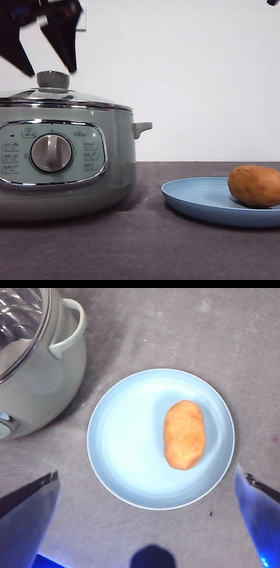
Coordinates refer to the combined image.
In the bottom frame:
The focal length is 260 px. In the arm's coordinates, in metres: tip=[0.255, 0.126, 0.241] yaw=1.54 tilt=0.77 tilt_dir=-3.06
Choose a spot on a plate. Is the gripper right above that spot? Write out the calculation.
Plate: pixel (126, 440)
Spot straight below the gripper: (165, 513)
Gap right in the image: about -0.055 m
Gap up in the image: about 0.100 m
Image right, in the arm's axes = (cos(yaw), sin(yaw)) = (cos(1.54), sin(1.54)) = (0.031, 1.000)
Image up, in the arm's axes = (-sin(yaw), cos(yaw)) = (-1.000, 0.031)
Move = gap right * image right + gap up * image up = -0.055 * (0.031, 1.000) + 0.100 * (-1.000, 0.031) = (-0.102, -0.052) m
Goal = tip + move = (0.255, 0.126) + (-0.102, -0.052) = (0.153, 0.074) m
Distance to move = sqrt((-0.102)^2 + (-0.052)^2) = 0.114 m
Lined up (within 0.02 m)? 0.114 >= 0.02, so no
